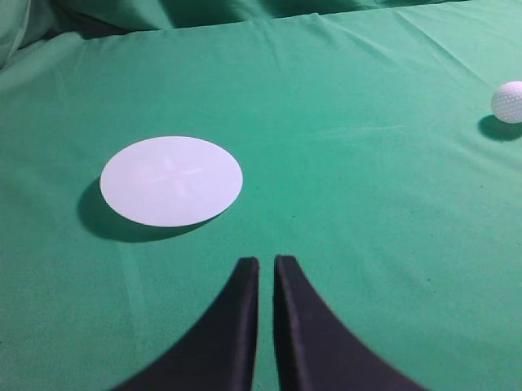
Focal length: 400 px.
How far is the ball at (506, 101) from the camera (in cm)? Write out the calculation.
Actual size ≈ 3.7 cm
Edge pixels: (506, 83), (506, 123)
Size in the image = 123 - 83 = 40 px
Depth = focal length * actual size / size in the image = 400 * 3.7 / 40 = 37.0 cm
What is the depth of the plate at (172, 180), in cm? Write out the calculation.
Actual size ≈ 11.8 cm
Edge pixels: (99, 181), (242, 181)
Size in the image = 242 - 99 = 143 px
Depth = focal length * actual size / size in the image = 400 * 11.8 / 143 = 33.0 cm
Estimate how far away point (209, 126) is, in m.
0.420
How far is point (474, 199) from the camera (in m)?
0.318
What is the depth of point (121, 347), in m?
0.236
